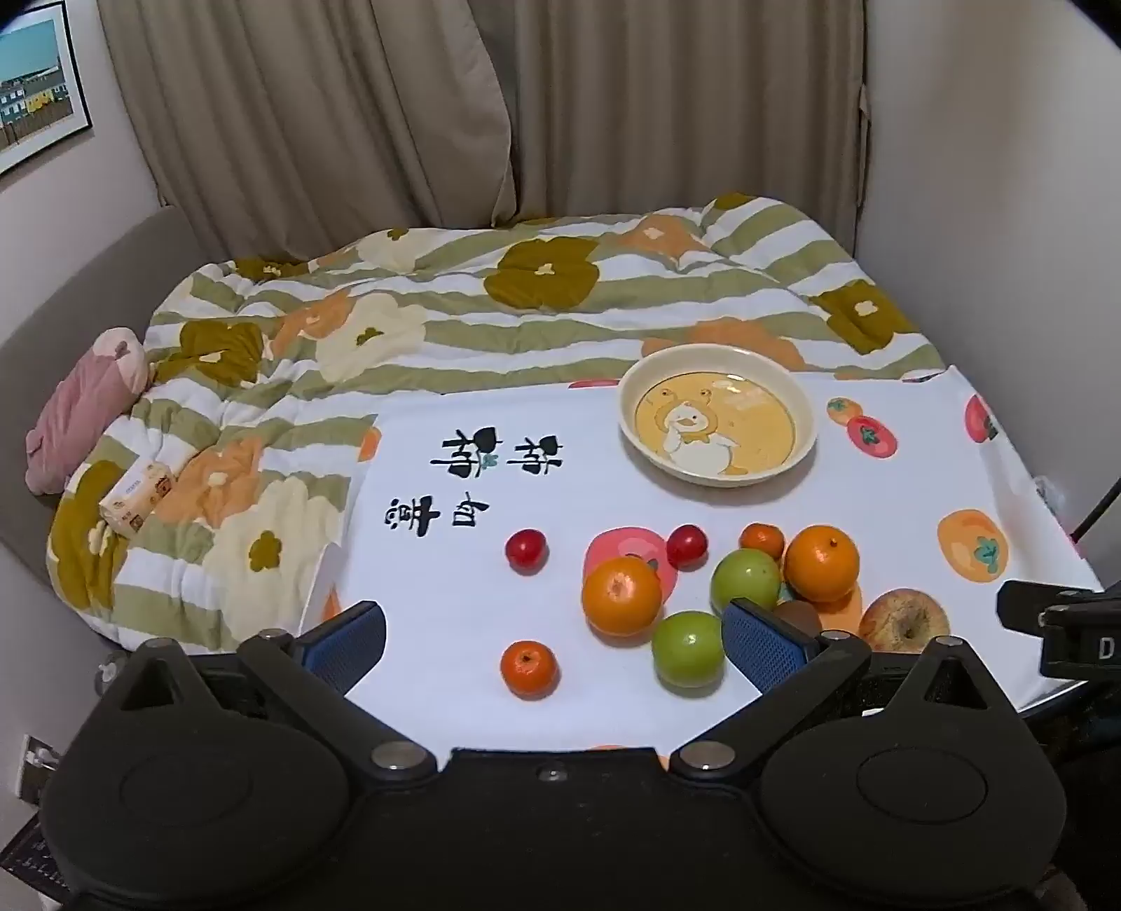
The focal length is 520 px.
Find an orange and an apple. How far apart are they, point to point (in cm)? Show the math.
Orange: pixel (621, 596), depth ≈ 35.1 cm
Apple: pixel (686, 643), depth ≈ 31.8 cm
Offset in the image plane ≈ 4.7 cm
Depth offset = 35.1 - 31.8 = 3.3 cm
Total distance = sqrt(offset in the image plane^2 + depth offset^2) = sqrt(4.7^2 + 3.3^2) = 5.7 cm
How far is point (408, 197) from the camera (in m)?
1.299
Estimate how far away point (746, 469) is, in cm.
45.7
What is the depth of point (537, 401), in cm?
56.0
